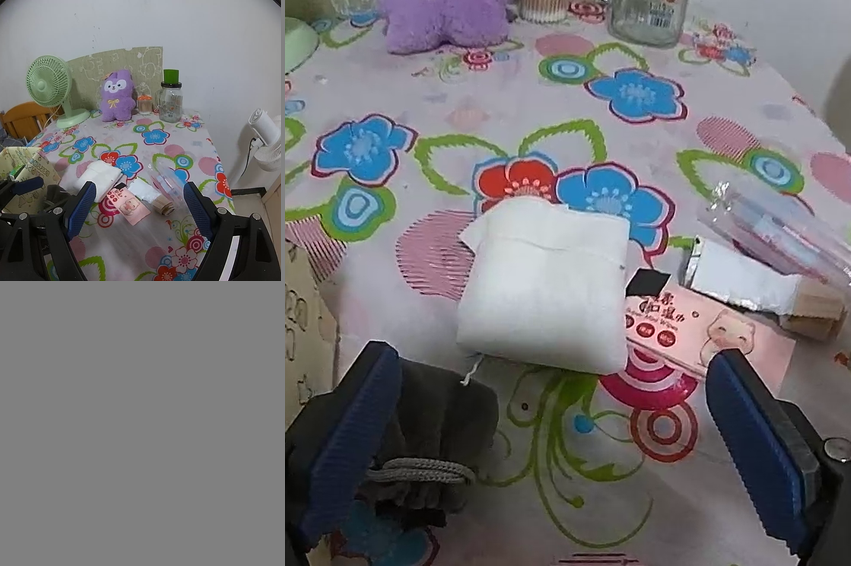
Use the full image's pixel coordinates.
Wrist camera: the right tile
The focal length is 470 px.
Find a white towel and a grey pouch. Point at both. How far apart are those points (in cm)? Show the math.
White towel: pixel (546, 295), depth: about 20.0 cm
Grey pouch: pixel (432, 423), depth: about 14.5 cm
Difference across the image: about 5.4 cm
Depth difference = 20.0 - 14.5 = 5.5 cm
Total distance = sqrt(difference across the image^2 + depth difference^2) = sqrt(5.4^2 + 5.5^2) = 7.7 cm
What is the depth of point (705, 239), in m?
0.238
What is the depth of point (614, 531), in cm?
15.1
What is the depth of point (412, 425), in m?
0.142
